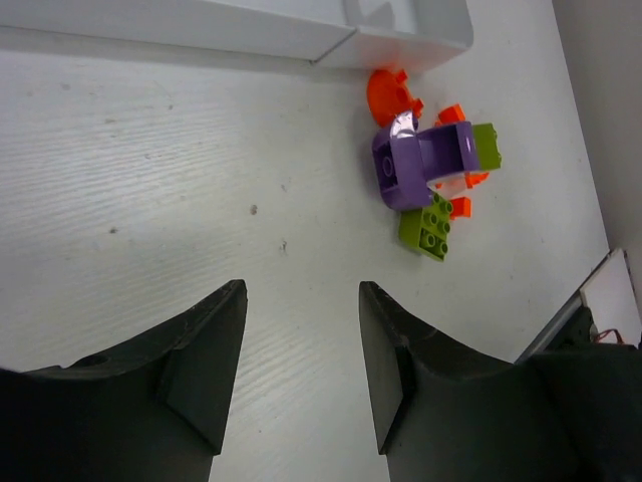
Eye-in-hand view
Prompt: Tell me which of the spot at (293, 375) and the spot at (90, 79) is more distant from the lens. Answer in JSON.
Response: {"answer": "spot at (293, 375)"}

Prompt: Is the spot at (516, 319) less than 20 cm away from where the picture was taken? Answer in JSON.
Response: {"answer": false}

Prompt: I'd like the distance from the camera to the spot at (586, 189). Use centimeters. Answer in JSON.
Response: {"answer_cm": 55.5}

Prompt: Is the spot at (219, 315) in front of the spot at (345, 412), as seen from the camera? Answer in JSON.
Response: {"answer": true}

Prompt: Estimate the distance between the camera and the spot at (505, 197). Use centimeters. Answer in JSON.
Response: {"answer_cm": 39.5}

